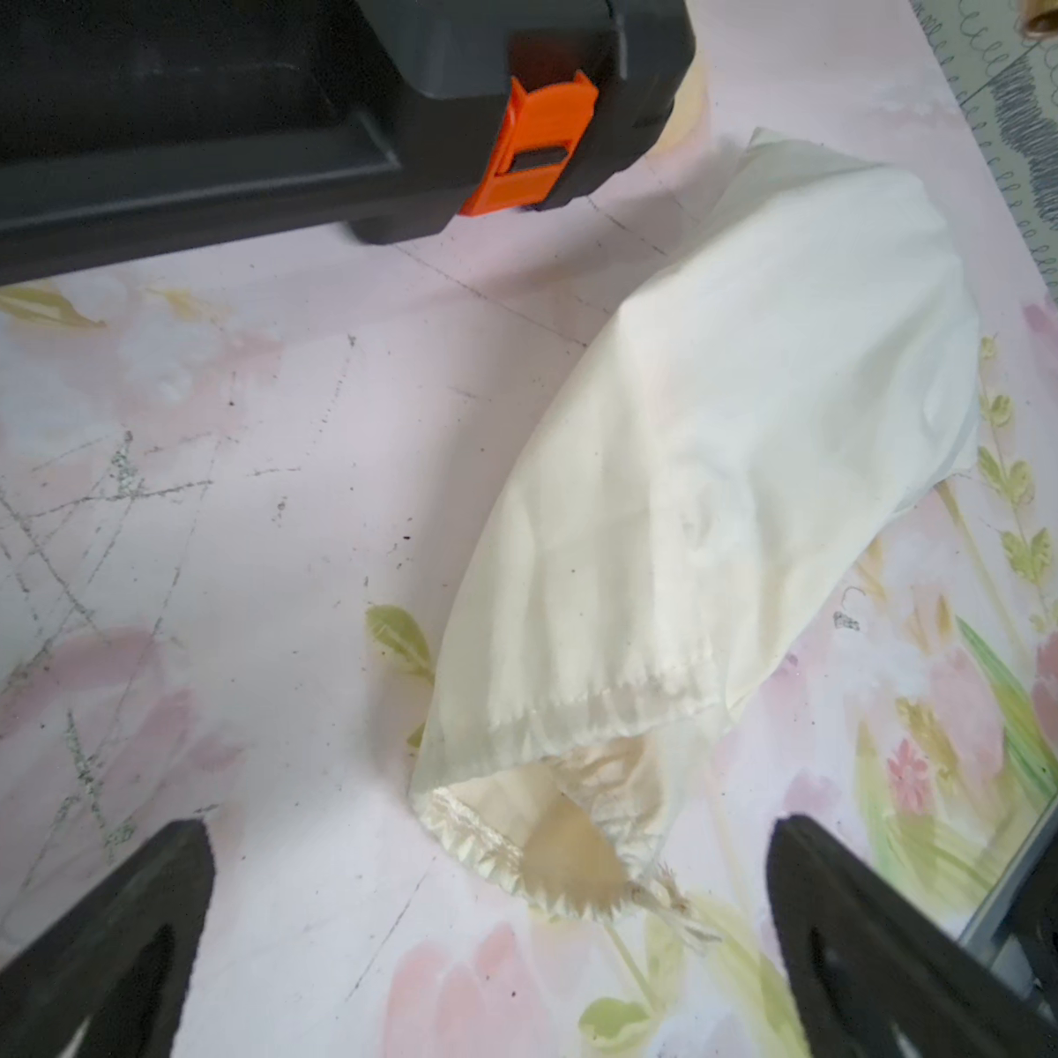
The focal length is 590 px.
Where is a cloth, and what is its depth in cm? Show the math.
Pixel: (761, 413)
Edge pixels: (469, 865), (923, 187)
Span in pixels = sqrt((923 - 469)^2 + (865 - 187)^2) = 816 px
Real span: about 31.0 cm
Depth = focal length * real span / span in pixels = 590 * 31.0 / 816 = 22.4 cm
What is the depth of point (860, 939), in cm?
7.3
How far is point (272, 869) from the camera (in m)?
0.166
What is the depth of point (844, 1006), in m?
0.080
